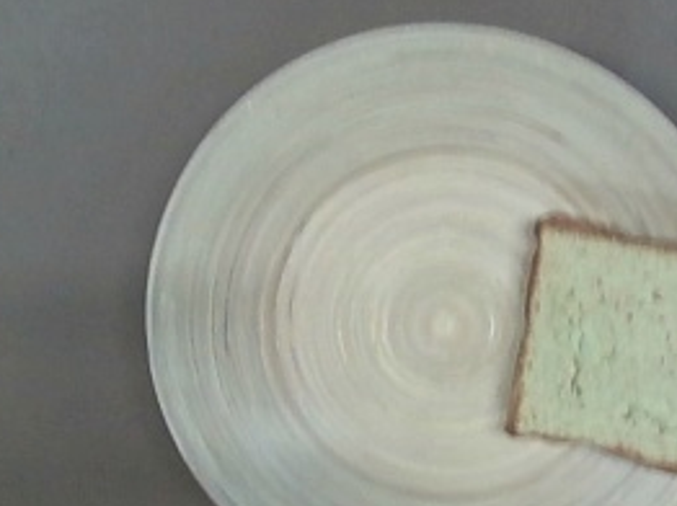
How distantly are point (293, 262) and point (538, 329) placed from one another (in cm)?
13.2

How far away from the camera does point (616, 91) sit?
46.9cm

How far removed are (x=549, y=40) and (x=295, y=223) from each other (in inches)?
6.23

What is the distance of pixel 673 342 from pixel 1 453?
37.8cm

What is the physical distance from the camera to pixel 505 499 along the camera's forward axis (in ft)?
1.715

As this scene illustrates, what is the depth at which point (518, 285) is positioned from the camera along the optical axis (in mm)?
518

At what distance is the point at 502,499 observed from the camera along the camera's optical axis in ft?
1.717

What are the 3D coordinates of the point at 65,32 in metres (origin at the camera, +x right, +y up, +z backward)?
(-0.136, 0.110, -0.545)

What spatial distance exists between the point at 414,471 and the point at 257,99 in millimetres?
210

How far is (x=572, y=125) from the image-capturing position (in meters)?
0.483

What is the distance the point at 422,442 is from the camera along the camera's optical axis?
53.5cm

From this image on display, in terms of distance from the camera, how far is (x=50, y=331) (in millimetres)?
572

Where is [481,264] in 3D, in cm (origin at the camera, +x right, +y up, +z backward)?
(7.5, -0.6, -52.0)

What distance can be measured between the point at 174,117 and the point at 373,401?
0.181 metres

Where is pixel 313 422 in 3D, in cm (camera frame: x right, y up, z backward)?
(-1.3, -9.2, -54.0)

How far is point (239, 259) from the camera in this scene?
0.526 meters

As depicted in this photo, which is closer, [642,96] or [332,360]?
[642,96]

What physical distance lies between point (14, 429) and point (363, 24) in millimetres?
297

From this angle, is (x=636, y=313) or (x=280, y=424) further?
(x=280, y=424)

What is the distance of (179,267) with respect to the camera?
0.520 m
